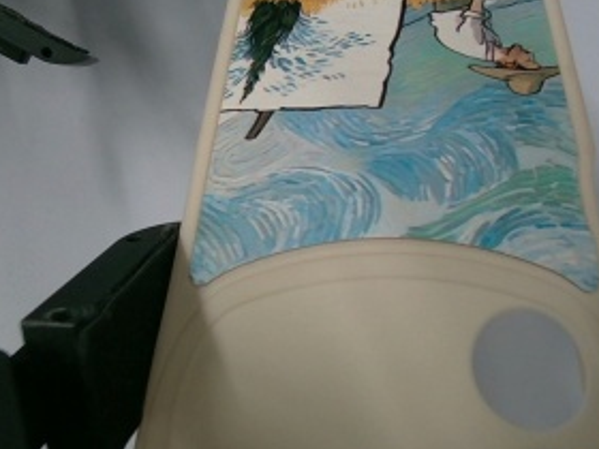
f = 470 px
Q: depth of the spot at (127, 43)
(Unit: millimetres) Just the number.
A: 237
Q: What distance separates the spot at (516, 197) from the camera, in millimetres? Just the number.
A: 82
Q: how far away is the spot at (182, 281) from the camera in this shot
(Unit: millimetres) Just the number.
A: 88
